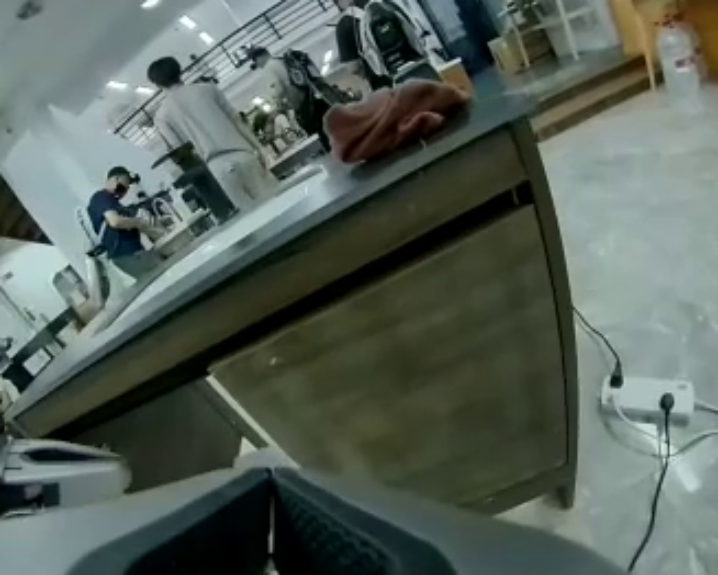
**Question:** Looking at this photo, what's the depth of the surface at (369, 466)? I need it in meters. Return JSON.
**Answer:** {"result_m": 0.437}

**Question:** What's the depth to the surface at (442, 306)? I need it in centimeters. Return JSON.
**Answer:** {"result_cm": 33.5}

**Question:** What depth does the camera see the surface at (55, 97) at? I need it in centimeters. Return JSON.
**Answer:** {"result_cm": 236.8}

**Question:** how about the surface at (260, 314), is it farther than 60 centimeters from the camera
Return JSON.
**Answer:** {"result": false}

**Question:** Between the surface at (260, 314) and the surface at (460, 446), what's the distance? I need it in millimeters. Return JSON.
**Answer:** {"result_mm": 335}

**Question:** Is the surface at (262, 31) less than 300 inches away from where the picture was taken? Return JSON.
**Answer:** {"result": true}

